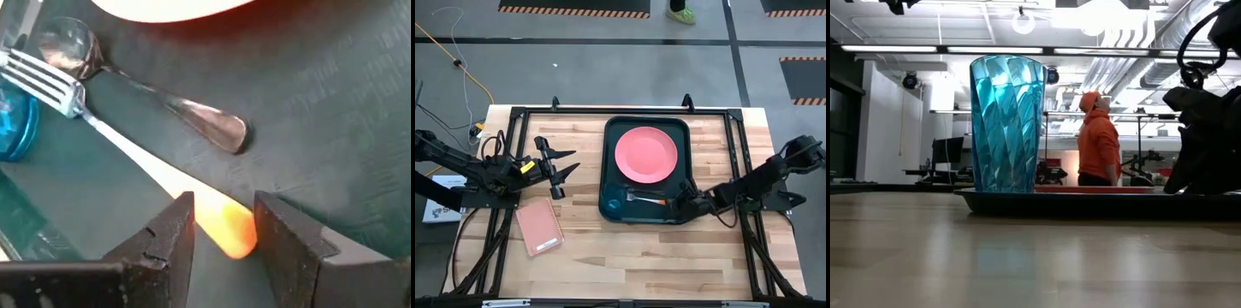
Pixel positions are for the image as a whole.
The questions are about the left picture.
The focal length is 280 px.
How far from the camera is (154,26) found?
17.2 centimetres

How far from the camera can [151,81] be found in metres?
0.16

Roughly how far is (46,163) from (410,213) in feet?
0.71

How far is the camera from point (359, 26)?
111mm

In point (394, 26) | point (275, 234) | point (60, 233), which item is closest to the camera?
point (275, 234)

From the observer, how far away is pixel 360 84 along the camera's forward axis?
0.11 m

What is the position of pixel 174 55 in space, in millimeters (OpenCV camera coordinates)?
(-18, -57, 159)

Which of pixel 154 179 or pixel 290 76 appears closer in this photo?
pixel 290 76

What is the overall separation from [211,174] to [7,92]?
163mm

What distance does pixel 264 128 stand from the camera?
12.4cm

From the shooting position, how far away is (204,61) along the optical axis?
0.483ft

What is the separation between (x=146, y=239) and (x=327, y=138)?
81mm

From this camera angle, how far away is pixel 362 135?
0.10 meters

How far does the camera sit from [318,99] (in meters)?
0.11

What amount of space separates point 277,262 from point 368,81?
0.08 meters

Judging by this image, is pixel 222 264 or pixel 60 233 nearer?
pixel 222 264

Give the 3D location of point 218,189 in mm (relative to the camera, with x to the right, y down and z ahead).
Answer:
(6, 16, 129)

